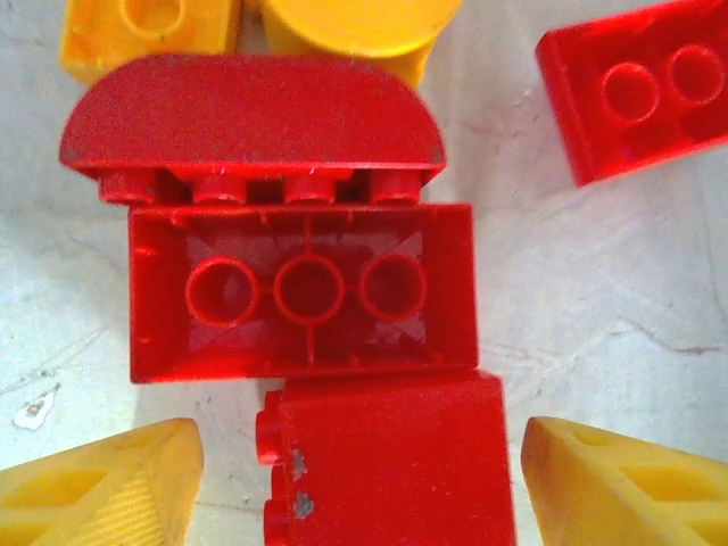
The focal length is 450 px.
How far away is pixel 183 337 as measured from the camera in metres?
0.092

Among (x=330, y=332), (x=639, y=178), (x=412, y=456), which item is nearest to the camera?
(x=412, y=456)

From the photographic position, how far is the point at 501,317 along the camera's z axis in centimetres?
10.9

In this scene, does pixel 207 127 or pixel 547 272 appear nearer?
pixel 207 127

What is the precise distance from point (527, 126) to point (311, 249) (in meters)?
0.066

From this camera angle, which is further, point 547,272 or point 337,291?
point 547,272

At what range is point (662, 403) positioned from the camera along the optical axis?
0.113m

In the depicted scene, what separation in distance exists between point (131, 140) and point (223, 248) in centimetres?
3.3

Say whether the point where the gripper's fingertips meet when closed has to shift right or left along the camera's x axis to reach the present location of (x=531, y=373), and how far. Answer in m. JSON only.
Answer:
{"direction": "right", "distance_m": 0.042}

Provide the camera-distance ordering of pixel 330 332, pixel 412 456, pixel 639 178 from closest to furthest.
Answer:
pixel 412 456 < pixel 330 332 < pixel 639 178

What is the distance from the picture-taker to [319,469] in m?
0.064

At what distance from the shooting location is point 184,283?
0.312 ft

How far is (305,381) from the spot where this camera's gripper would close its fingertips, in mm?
22

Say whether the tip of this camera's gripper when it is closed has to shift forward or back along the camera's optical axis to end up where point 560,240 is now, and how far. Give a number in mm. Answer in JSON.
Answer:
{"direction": "forward", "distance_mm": 19}

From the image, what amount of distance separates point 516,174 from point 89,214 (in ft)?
0.333

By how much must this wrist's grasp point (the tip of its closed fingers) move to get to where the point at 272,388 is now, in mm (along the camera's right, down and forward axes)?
(-20, -9, 9)

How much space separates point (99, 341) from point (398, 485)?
0.073m

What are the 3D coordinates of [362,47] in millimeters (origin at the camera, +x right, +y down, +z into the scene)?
(1, -39, 76)

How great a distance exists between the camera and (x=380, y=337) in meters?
0.095

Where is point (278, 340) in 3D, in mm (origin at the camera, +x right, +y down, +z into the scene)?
(-16, 14, 92)

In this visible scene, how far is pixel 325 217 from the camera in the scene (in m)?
0.085

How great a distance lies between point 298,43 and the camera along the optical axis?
8.0 cm

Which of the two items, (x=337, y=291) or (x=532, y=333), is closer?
(x=337, y=291)

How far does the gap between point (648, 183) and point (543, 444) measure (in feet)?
0.249

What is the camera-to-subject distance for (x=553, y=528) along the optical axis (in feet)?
0.266

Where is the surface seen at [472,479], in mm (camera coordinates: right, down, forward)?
(18, 33, 70)

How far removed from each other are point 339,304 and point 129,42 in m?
0.070
